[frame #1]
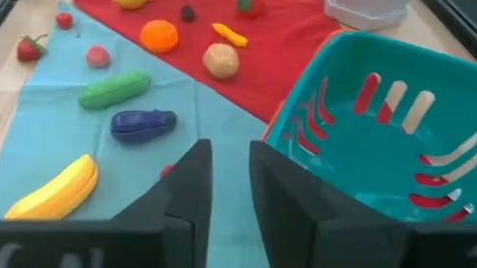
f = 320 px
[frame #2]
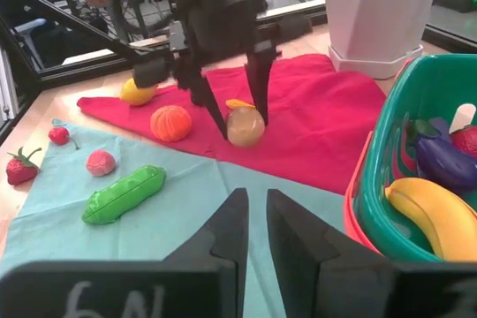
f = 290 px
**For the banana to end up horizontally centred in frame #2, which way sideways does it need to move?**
Left.

